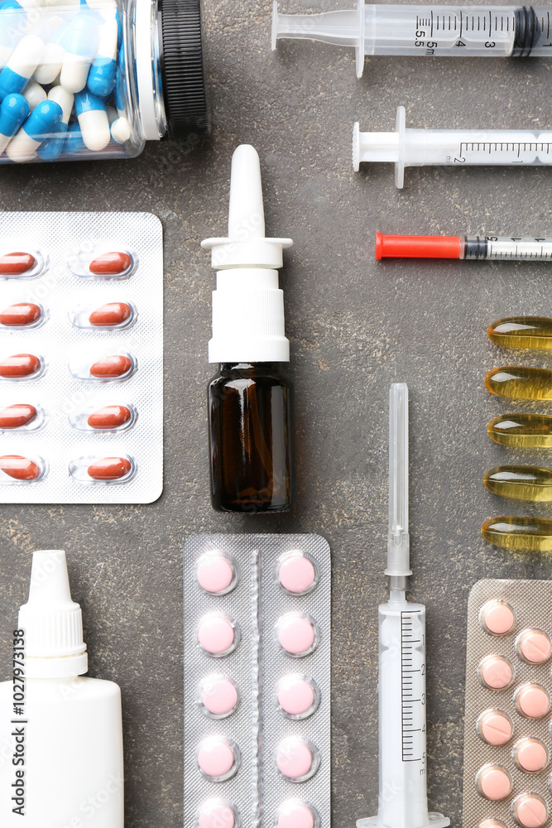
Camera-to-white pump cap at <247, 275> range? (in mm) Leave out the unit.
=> 239
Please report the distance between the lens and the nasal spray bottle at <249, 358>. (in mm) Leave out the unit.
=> 239
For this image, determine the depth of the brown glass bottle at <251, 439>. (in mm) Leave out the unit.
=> 242
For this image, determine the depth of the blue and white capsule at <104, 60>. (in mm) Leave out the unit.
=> 236
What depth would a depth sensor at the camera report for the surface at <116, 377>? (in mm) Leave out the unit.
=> 260
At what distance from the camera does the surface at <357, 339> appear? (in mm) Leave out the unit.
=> 262
